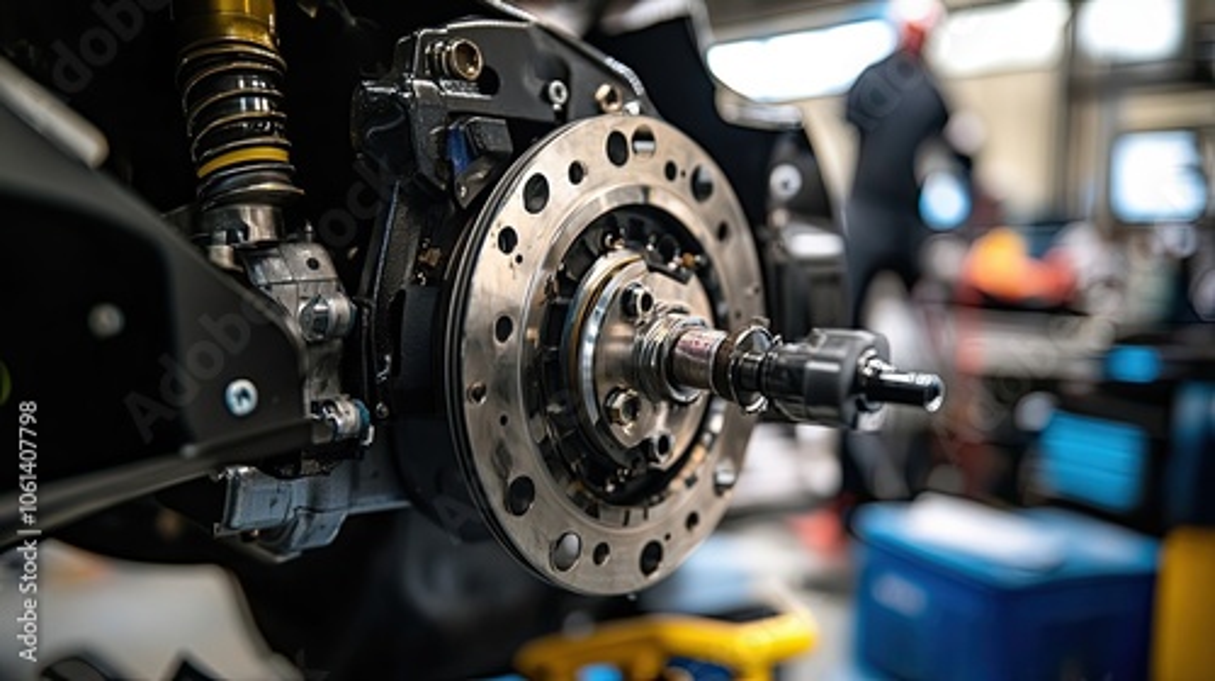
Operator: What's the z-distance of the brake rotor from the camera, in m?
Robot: 0.906 m.
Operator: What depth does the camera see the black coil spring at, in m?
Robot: 0.876 m.
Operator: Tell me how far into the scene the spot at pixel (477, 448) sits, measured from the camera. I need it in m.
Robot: 0.863 m.
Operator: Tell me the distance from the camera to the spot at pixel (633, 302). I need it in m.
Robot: 0.921 m.
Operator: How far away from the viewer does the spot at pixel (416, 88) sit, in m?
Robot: 0.868 m.
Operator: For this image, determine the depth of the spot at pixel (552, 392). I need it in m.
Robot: 0.921 m.
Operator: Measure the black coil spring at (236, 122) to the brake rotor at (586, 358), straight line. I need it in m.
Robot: 0.276 m.
